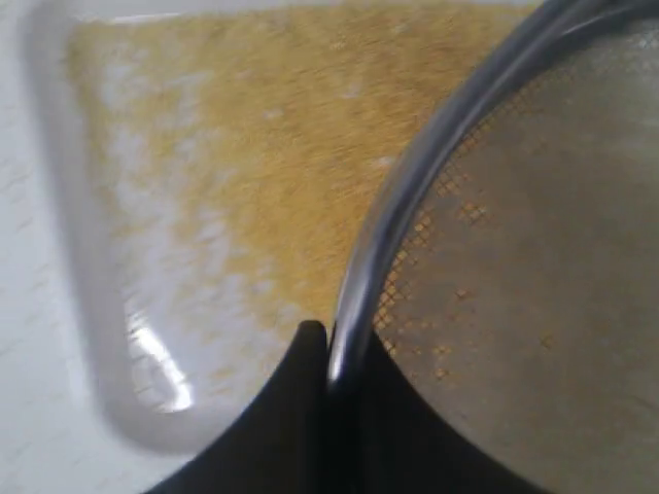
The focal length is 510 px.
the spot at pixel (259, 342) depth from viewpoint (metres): 0.20
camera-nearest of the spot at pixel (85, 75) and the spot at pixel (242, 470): spot at pixel (242, 470)
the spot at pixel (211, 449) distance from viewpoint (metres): 0.07
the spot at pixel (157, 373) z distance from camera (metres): 0.20
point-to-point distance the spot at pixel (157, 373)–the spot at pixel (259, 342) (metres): 0.04
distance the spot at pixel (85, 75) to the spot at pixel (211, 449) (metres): 0.17
